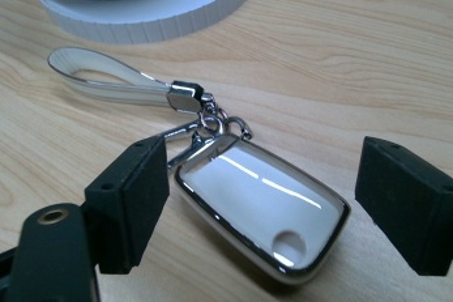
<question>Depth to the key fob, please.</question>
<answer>About 10.8 cm.</answer>
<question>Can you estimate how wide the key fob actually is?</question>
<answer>About 3.9 cm.</answer>
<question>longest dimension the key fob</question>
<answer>About 6.8 cm.</answer>
